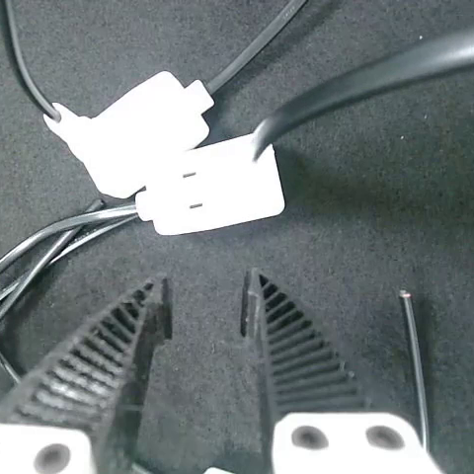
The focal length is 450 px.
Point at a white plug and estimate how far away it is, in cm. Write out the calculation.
Position in the image: (154, 122)
Endpoints: (79, 159), (180, 83)
Apparent size = √((180 - 79)² + (159 - 83)²) = 126 px
Real size ≈ 4.9 cm
Depth = focal length · real size / apparent size = 450 · 4.9 / 126 = 17.5 cm
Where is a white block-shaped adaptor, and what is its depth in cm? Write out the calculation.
Position in the image: (211, 187)
Endpoints: (198, 148), (216, 227)
Apparent size = √((216 - 198)² + (227 - 148)²) = 81 px
Real size ≈ 3.0 cm
Depth = focal length · real size / apparent size = 450 · 3.0 / 81 = 16.7 cm
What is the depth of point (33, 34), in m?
0.213
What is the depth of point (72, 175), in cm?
20.4
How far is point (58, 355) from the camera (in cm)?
9.7
